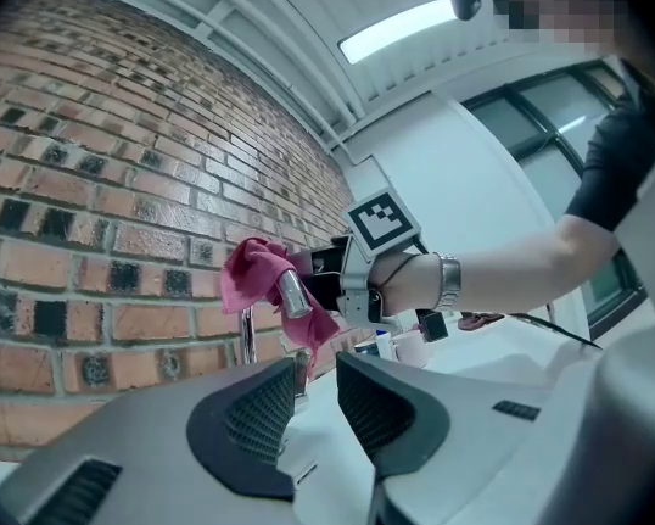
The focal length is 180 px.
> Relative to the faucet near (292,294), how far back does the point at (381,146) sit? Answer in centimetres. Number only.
153.9
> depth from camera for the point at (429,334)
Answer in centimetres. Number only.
73.5
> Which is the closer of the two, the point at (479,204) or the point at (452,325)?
point at (452,325)
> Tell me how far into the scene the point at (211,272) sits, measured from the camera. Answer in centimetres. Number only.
29.2
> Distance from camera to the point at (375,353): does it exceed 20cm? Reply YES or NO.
YES
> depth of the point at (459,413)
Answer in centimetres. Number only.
4.6
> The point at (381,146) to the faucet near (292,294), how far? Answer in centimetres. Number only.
205.4
